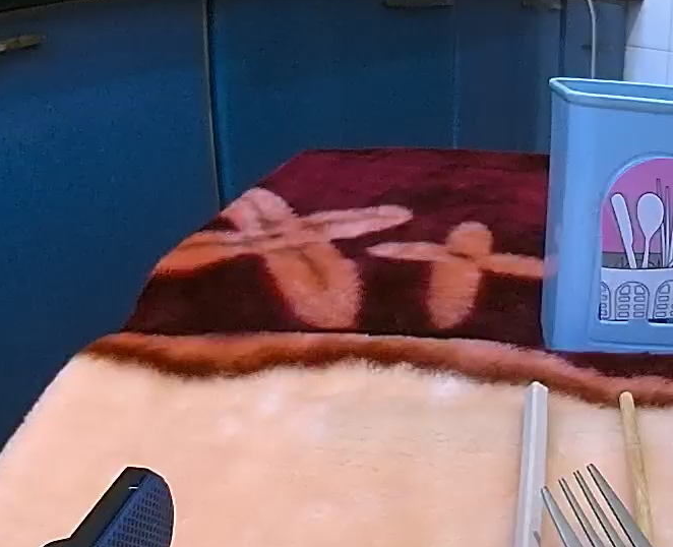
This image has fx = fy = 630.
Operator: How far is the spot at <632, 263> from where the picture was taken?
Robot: 229 mm
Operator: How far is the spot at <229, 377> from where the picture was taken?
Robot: 244 mm
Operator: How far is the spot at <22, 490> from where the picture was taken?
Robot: 190 mm
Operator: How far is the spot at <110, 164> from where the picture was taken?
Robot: 654 mm
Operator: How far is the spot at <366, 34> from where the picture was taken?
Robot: 850 mm
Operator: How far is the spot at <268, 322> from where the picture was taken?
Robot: 284 mm
